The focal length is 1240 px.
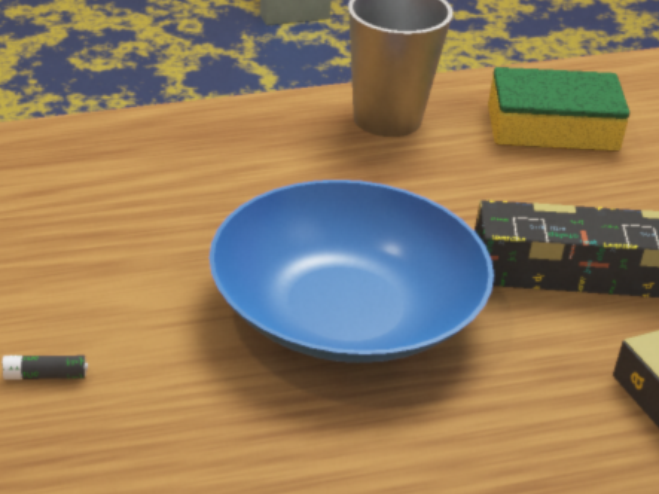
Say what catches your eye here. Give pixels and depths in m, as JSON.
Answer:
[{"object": "box", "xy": [621, 250], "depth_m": 0.830}, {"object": "bowl", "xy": [351, 270], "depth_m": 0.848}, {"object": "cup", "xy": [394, 57], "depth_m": 0.941}]

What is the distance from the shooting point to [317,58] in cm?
279.4

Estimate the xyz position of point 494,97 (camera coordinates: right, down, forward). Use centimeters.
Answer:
(13.0, -11.9, 100.8)

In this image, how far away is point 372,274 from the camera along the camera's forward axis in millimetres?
845

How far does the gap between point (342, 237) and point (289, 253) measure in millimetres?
41

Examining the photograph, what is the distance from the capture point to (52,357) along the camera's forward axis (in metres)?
0.74

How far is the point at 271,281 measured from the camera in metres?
0.83

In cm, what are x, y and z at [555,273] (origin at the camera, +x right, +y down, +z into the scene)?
(14.9, 1.7, 84.2)

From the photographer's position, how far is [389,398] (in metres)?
0.76

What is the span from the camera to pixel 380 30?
3.047ft

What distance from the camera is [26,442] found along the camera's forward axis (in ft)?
2.31

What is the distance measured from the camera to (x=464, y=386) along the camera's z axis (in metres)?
0.77

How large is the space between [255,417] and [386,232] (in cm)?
18.9

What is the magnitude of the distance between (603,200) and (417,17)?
20.4cm
